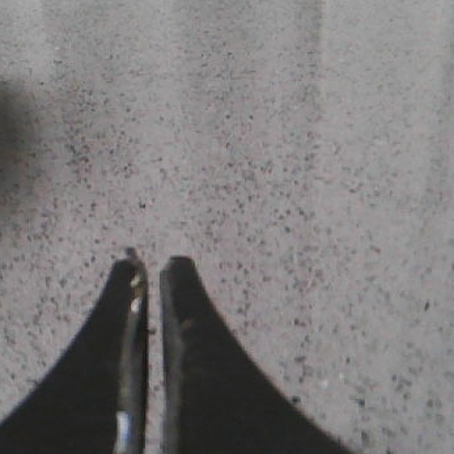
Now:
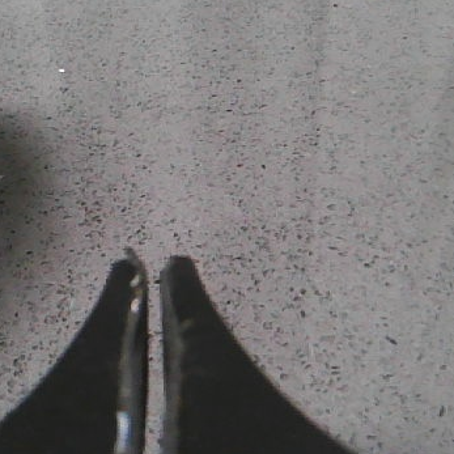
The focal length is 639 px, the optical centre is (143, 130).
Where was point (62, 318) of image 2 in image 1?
[45, 236]
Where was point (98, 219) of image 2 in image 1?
[86, 159]
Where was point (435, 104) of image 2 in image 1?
[420, 68]
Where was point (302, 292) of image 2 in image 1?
[288, 213]
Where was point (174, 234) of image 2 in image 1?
[161, 170]
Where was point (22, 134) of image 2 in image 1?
[15, 96]
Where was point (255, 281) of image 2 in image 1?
[241, 205]
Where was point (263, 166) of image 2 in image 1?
[251, 117]
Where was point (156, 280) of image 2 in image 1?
on the gripper
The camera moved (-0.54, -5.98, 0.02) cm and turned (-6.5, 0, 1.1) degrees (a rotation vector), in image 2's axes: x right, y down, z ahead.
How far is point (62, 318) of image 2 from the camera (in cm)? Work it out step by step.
In image 1: (45, 236)
Lens distortion: small
Without the rotation = (45, 236) rotated by (6.5, 0, -1.1) degrees = (48, 164)
Disparity in y = 164 - 318 = -154 px
Pixels from centre = 164 - 130 = 34 px
Depth = (focal length * move down - pixels from centre * move ahead) / disparity = (639 * (-5.98) - 34 * 0.02) / (-154) = (-3821.22 - 0.68) / (-154) = -3821.9 / (-154) = 24.8 cm
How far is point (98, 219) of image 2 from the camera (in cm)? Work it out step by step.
In image 1: (86, 159)
Lens distortion: small
Without the rotation = (86, 159) rotated by (6.5, 0, -1.1) degrees = (86, 88)
Disparity in y = 88 - 219 = -131 px
Pixels from centre = 88 - 130 = -42 px
Depth = (focal length * move down - pixels from centre * move ahead) / disparity = (639 * (-5.98) - (-42) * 0.02) / (-131) = (-3821.22 - (-0.84)) / (-131) = -3820.38 / (-131) = 29.2 cm
